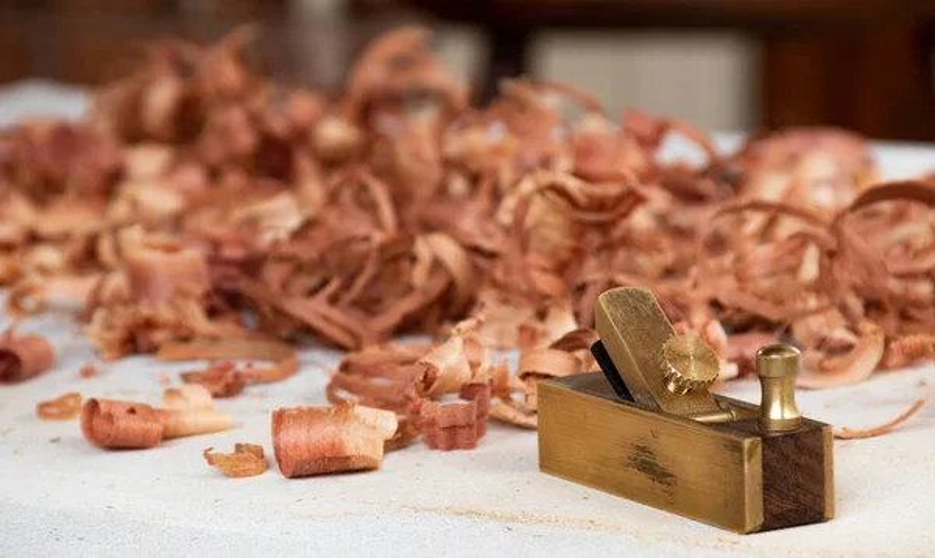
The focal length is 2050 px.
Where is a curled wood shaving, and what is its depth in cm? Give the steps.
Position in the image: (144, 423)
Opposite edges: (81, 424), (231, 423)
Apparent size = sqrt((231 - 81)^2 + (424 - 423)^2) = 150 px
Real size ≈ 4.3 cm
Distance = focal length * real size / apparent size = 2050 * 4.3 / 150 = 58.8 cm
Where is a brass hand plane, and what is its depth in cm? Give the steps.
Position in the image: (684, 427)
Opposite edges: (544, 381), (831, 490)
Apparent size = sqrt((831 - 544)^2 + (490 - 381)^2) = 307 px
Real size ≈ 7.7 cm
Distance = focal length * real size / apparent size = 2050 * 7.7 / 307 = 51.4 cm
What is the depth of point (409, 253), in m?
0.72
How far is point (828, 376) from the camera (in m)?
0.63
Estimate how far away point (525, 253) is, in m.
0.70
